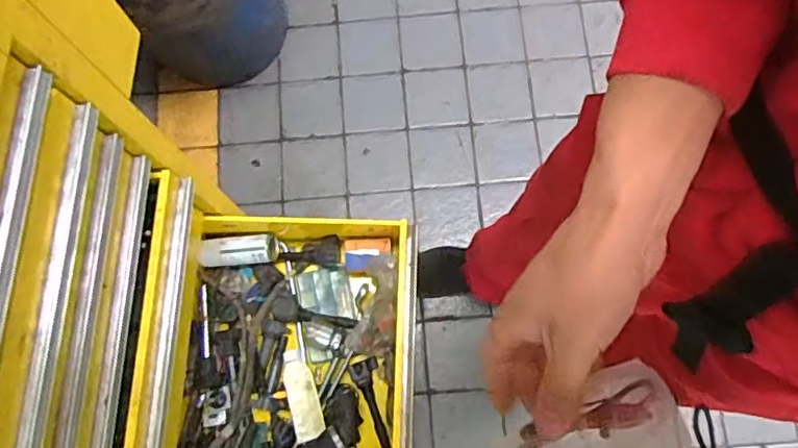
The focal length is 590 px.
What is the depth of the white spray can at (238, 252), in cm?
115.2
